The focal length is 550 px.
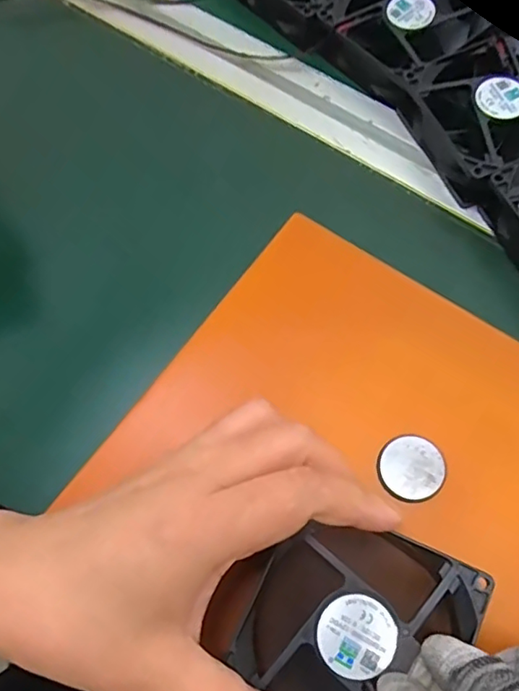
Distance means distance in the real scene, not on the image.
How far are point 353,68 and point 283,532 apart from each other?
0.959 ft

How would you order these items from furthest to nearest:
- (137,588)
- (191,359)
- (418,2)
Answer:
(418,2) > (191,359) > (137,588)

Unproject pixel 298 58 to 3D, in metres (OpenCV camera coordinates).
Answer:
(0.025, -0.177, 0.360)

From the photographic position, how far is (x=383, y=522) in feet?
0.66

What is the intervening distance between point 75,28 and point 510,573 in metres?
0.43

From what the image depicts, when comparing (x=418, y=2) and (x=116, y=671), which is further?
(x=418, y=2)

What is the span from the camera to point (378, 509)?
0.656 ft

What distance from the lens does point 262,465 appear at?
19.4cm

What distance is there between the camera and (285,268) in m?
0.28

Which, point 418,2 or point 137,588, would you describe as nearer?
point 137,588

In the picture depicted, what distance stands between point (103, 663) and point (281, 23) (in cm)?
37.2

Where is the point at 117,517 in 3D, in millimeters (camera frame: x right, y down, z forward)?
(-47, 59, 184)

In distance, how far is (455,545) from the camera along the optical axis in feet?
0.75

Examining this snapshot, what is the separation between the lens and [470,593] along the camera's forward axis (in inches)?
7.63

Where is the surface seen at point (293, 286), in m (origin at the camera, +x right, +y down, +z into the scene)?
(0.017, -0.028, 0.277)

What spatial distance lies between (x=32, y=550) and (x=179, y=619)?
0.06 metres

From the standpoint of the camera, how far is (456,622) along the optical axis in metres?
0.19

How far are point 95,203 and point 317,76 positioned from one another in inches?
8.81

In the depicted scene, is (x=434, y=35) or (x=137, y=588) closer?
(x=137, y=588)

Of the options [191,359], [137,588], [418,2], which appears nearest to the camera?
[137,588]

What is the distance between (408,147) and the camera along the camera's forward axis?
33.1 cm

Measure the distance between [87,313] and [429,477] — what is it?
0.40m

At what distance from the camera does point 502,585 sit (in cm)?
21.8
